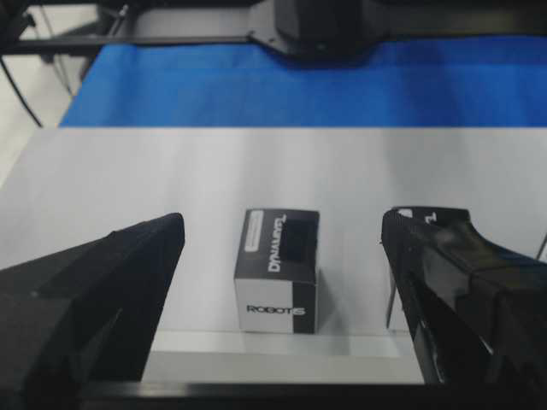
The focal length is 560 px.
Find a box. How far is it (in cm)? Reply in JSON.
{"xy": [276, 268], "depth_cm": 32.0}
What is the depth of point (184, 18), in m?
0.847
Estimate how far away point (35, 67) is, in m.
2.064
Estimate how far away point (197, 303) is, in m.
0.372
